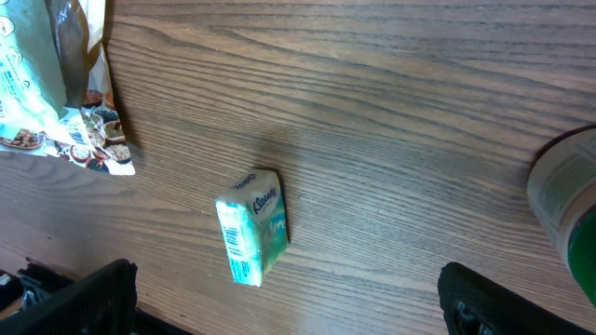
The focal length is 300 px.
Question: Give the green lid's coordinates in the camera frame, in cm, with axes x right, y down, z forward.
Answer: [11.5, 3.1, 12.0]

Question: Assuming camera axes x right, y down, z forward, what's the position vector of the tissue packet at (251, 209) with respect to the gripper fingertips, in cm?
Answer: [-2.9, -0.6, 10.7]

